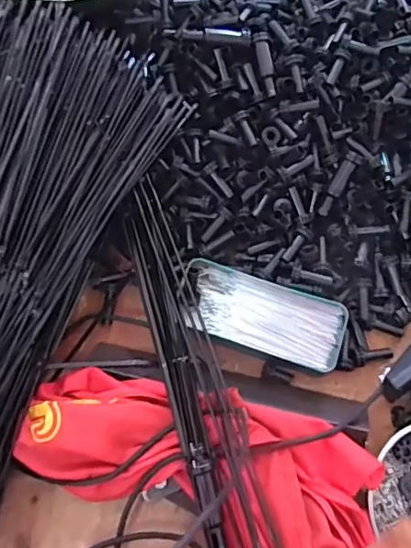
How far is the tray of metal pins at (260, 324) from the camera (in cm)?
47.3
